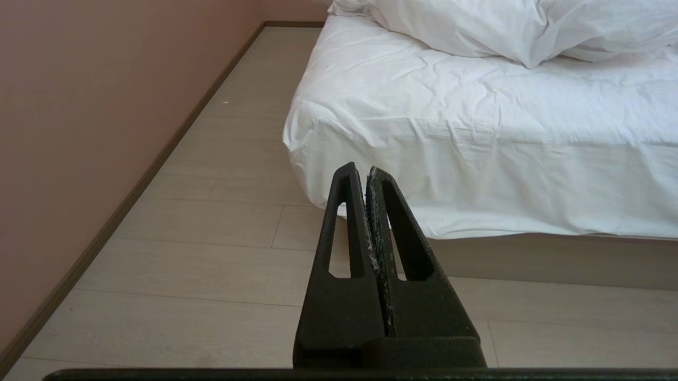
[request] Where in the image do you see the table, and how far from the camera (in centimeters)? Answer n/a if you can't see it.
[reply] n/a
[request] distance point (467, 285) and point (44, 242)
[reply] About 117.6 cm apart.
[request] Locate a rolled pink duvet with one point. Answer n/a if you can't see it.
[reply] n/a
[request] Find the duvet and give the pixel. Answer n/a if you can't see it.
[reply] (503, 26)
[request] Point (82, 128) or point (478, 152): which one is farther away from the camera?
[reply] Point (82, 128) is the more distant one.
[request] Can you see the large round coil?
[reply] No.
